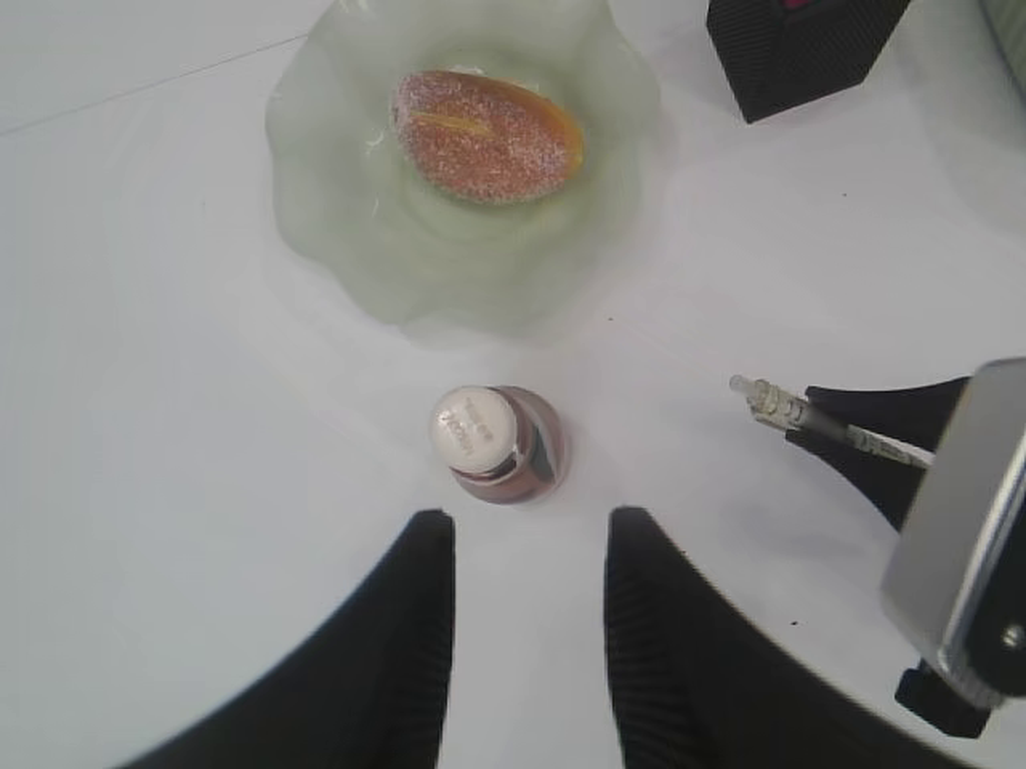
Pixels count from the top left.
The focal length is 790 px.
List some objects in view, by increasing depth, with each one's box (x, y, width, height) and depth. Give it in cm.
- small jar with white lid: [430, 386, 138, 119]; 29.1 cm
- black box: [707, 0, 204, 123]; 39.8 cm
- brown oval bread: [393, 70, 191, 133]; 42.2 cm
- pale green glass bowl: [266, 0, 393, 330]; 46.5 cm

